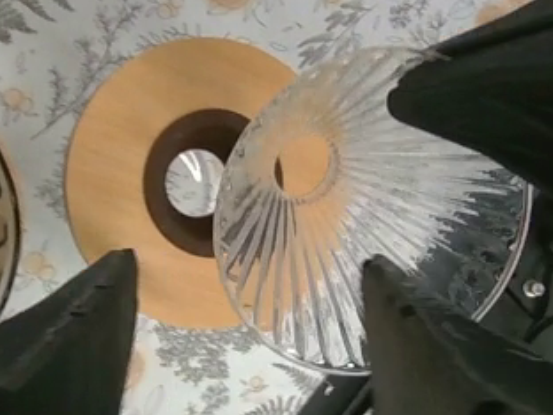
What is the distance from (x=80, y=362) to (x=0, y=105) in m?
0.318

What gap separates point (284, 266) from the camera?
22.7cm

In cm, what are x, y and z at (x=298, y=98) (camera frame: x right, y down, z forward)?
(0.6, -3.2, 20.2)

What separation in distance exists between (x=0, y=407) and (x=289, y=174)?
18.1 cm

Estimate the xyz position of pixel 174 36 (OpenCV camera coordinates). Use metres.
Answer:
(-0.063, -0.106, 0.423)

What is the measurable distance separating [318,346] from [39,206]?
0.785ft

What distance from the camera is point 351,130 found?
232 mm

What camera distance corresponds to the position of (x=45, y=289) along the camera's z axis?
39.7 cm

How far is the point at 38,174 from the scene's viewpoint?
39.3 centimetres

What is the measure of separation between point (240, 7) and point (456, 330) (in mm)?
375

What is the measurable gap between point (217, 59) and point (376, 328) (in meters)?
0.178

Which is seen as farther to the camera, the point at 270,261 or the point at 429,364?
the point at 270,261

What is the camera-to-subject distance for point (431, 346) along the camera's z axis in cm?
9.3

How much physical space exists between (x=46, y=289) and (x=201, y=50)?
192 millimetres

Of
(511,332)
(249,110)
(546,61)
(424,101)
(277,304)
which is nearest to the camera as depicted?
(546,61)

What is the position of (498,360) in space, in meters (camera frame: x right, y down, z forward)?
(0.028, 0.019, 0.089)

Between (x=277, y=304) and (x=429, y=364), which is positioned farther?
(x=277, y=304)

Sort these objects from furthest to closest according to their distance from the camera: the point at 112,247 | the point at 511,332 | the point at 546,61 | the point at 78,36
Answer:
1. the point at 511,332
2. the point at 78,36
3. the point at 112,247
4. the point at 546,61

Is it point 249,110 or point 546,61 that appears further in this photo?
point 249,110

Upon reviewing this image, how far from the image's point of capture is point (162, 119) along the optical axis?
0.273 metres

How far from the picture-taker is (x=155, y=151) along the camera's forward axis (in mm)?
272

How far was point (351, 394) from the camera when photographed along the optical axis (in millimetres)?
490

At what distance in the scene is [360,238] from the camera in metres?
0.247
